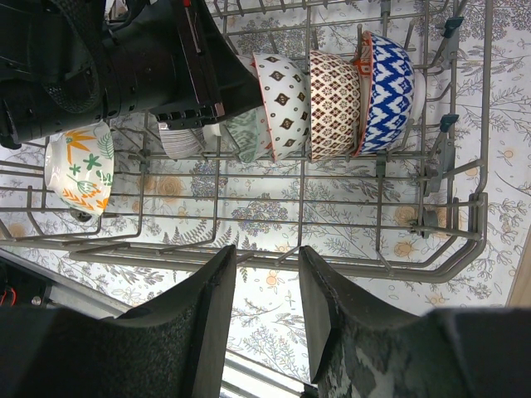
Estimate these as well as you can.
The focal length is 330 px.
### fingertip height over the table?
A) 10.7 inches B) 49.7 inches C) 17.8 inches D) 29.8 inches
A)

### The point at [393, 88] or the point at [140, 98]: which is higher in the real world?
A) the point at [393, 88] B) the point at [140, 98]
B)

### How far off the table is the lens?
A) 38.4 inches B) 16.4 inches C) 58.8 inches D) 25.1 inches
B)

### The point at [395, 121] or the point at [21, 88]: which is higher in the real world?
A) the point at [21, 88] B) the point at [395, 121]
A)

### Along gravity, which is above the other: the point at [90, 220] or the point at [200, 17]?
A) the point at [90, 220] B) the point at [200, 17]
B)

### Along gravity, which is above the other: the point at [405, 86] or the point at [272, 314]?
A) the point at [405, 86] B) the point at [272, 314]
A)

